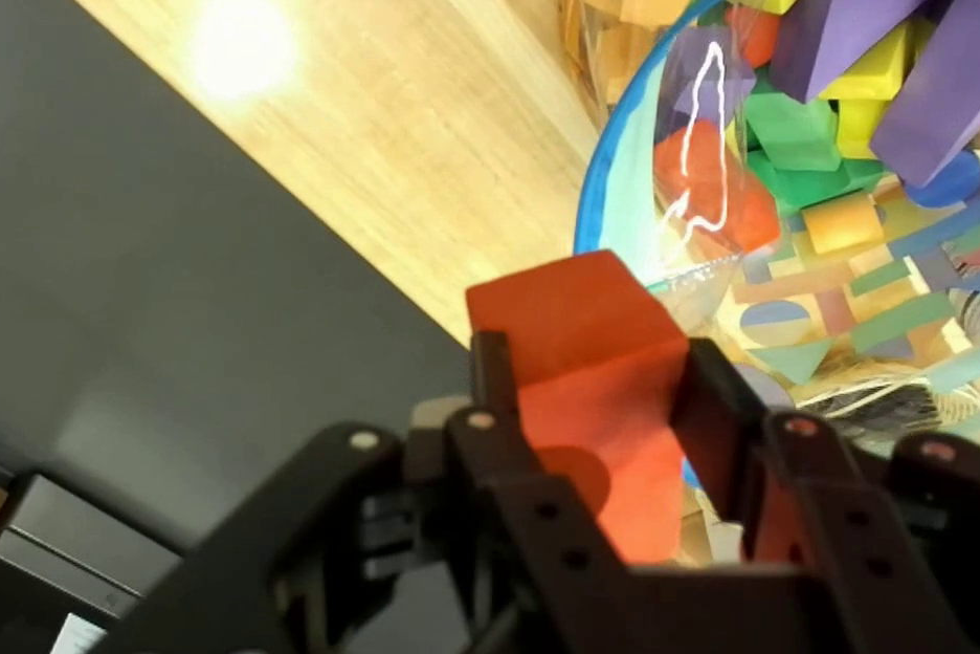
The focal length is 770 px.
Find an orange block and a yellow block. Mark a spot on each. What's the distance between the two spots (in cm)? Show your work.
Orange block: pixel (600, 345), depth ≈ 15.9 cm
Yellow block: pixel (861, 111), depth ≈ 40.4 cm
Offset in the image plane ≈ 21.2 cm
Depth offset = 40.4 - 15.9 = 24.5 cm
Distance = √(offset in the image plane² + depth offset²) = √(21.2² + 24.5²) = 32.4 cm
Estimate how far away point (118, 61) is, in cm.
156.0
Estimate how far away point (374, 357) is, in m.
2.022
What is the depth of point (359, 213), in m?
0.558
